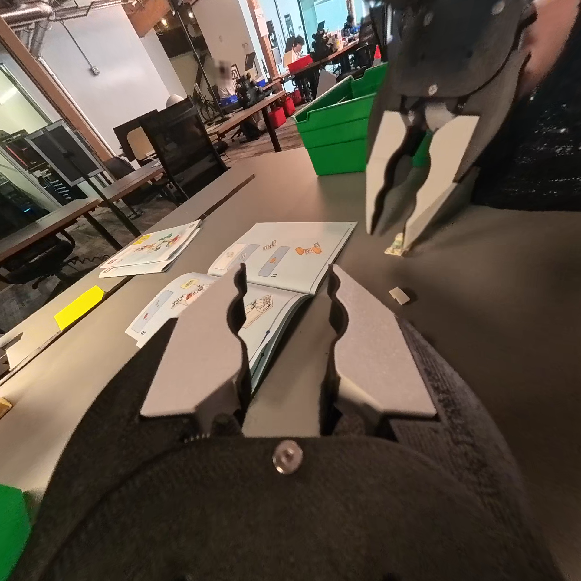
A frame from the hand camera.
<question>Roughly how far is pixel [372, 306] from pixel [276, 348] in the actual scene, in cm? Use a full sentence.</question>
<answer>The distance of pixel [372, 306] from pixel [276, 348] is about 13.1 centimeters.</answer>
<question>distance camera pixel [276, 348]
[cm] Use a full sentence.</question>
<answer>The depth of pixel [276, 348] is 21.3 centimeters.</answer>
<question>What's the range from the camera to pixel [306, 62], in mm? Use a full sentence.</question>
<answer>Pixel [306, 62] is at a depth of 3694 millimeters.</answer>
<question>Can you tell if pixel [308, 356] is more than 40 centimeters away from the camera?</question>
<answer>Nope</answer>
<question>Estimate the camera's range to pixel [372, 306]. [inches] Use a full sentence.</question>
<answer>The z-distance from the camera to pixel [372, 306] is 3.9 inches.</answer>
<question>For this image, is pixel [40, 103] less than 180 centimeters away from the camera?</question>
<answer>Nope</answer>
